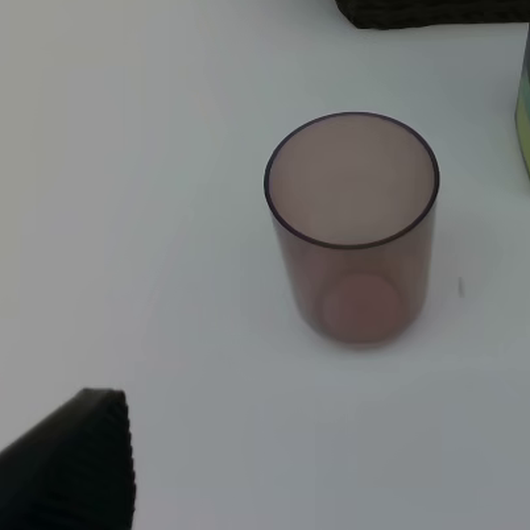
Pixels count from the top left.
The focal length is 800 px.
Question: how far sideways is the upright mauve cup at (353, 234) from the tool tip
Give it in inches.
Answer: Left by 0.3 in

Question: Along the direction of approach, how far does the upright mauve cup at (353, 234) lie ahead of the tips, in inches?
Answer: ~9.8 in

